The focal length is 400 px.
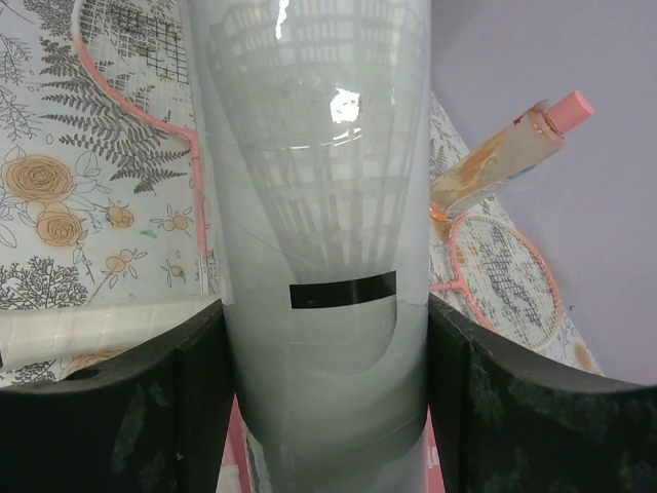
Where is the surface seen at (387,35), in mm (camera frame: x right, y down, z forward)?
(12, -47, 87)

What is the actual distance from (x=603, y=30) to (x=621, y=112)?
0.106m

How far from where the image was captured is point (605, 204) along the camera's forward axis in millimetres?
552

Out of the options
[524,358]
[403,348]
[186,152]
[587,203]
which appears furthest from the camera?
[587,203]

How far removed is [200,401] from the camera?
9.9 cm

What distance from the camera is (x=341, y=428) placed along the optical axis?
0.345 ft

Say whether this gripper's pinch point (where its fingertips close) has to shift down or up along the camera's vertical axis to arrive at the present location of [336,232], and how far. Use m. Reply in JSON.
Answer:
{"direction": "up", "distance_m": 0.024}

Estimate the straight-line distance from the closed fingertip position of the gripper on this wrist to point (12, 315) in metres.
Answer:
0.168

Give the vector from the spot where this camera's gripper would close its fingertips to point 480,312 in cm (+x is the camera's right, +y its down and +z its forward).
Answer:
(18.3, 5.6, 34.0)

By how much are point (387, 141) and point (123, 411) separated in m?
0.074

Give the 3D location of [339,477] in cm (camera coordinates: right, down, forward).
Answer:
(0.2, 6.2, 11.0)

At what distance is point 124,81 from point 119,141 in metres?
0.067

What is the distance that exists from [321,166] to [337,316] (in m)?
0.035

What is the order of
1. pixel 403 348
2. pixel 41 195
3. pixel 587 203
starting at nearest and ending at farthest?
1. pixel 403 348
2. pixel 41 195
3. pixel 587 203

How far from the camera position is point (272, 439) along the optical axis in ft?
0.360

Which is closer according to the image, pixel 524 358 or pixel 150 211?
pixel 524 358

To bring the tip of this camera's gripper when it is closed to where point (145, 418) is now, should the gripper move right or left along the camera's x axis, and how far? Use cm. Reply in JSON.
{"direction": "left", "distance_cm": 3.2}

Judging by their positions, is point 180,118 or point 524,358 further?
point 180,118

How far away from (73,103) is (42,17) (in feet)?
0.291

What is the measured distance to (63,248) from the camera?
0.271m

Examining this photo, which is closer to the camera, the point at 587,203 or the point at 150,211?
the point at 150,211

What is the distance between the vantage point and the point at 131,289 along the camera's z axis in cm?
28.4

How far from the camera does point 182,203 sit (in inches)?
13.16

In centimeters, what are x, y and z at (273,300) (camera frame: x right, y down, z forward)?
(-1.4, 1.2, 9.7)

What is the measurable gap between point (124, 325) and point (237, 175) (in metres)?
0.178

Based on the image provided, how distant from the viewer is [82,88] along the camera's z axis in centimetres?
32.9

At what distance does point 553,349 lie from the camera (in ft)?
1.796
